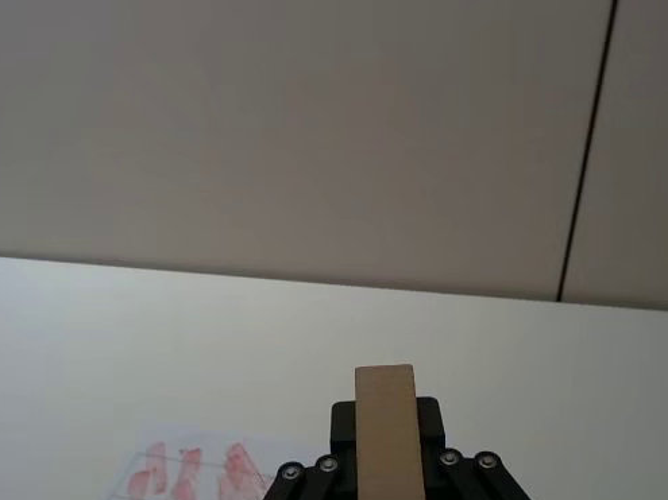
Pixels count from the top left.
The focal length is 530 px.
How far from the camera would you say the stamp at [386, 441] is?
(A) 29.7 cm
(B) 13.7 cm
B
Which one is deeper in the image, the spot at pixel [11, 303] or the spot at pixel [325, 15]?
(A) the spot at pixel [325, 15]
(B) the spot at pixel [11, 303]
B
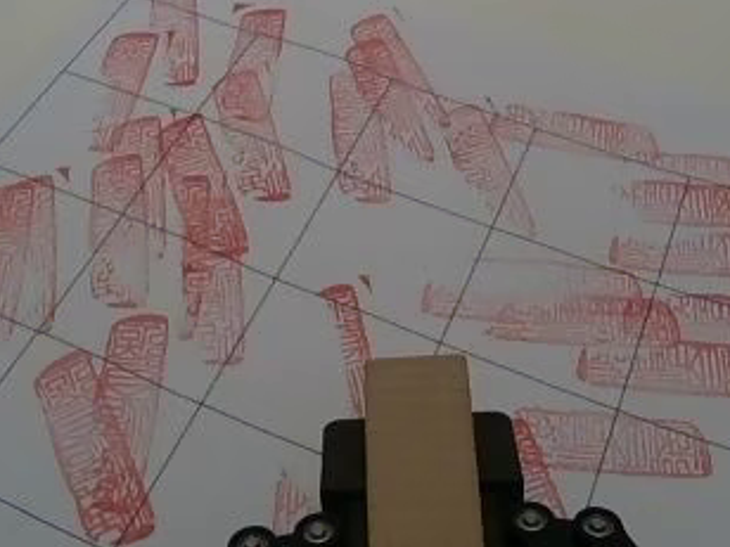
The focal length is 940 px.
How far from the camera would you say the stamp at [425, 496] is?
(A) 27.6 cm
(B) 14.5 cm
B
Which one is deeper in the image, the spot at pixel [415, 519] or the spot at pixel [555, 100]?
(A) the spot at pixel [555, 100]
(B) the spot at pixel [415, 519]
A
